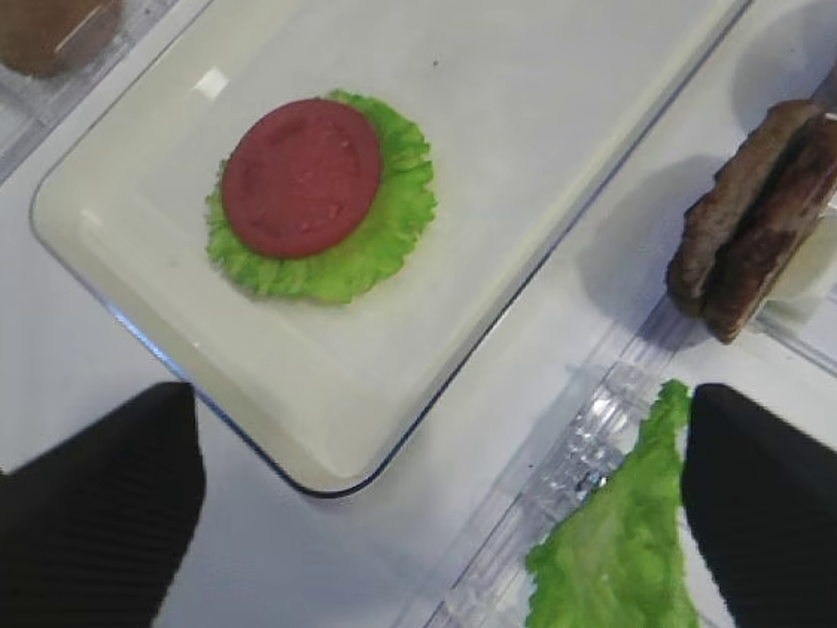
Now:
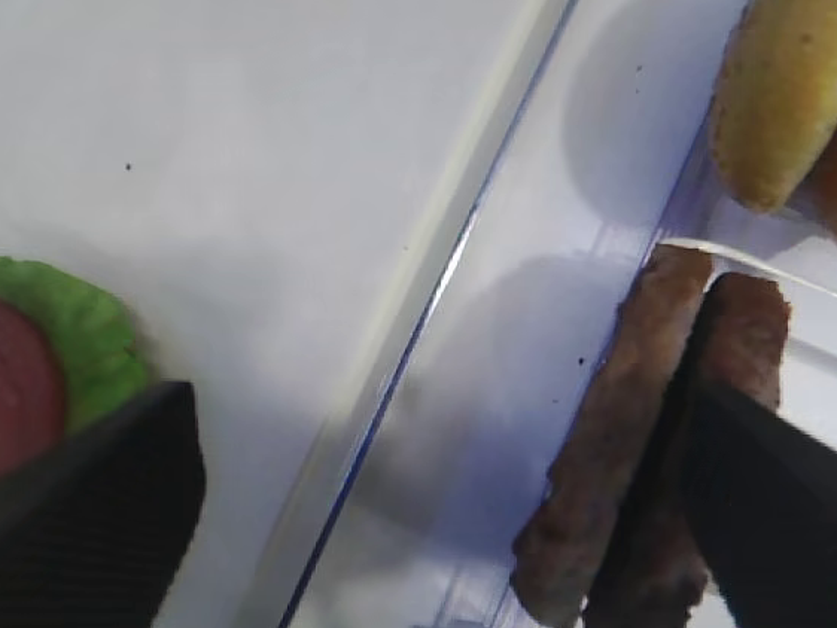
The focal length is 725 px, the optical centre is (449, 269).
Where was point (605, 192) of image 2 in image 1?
[752, 121]
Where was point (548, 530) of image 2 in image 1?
[710, 199]
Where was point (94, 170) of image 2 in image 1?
[410, 64]
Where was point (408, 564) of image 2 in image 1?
[575, 326]
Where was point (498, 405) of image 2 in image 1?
[654, 239]
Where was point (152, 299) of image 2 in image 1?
[433, 144]
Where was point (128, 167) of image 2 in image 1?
[435, 63]
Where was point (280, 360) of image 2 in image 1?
[511, 191]
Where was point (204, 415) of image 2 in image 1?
on the gripper
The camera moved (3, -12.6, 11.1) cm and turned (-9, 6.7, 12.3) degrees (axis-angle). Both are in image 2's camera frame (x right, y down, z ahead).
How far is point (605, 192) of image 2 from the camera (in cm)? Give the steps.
In image 1: (752, 121)
Lens distortion: small
Without the rotation = (752, 121) rotated by (9, -6.7, -12.3) degrees = (619, -48)
Shift in y = -48 - 192 = -240 px
Pixels from centre = -48 - 269 = -317 px
Depth = (focal length * move down - pixels from centre * move ahead) / shift = (725 * (-12.6) - (-317) * 11.1) / (-240) = (-9135 - (-3518.7)) / (-240) = -5616.3 / (-240) = 23.4 cm
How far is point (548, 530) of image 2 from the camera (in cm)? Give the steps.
In image 1: (710, 199)
Lens distortion: small
Without the rotation = (710, 199) rotated by (9, -6.7, -12.3) degrees = (592, 41)
Shift in y = 41 - 530 = -489 px
Pixels from centre = 41 - 269 = -228 px
Depth = (focal length * move down - pixels from centre * move ahead) / shift = (725 * (-12.6) - (-228) * 11.1) / (-489) = (-9135 - (-2530.8)) / (-489) = -6604.2 / (-489) = 13.5 cm
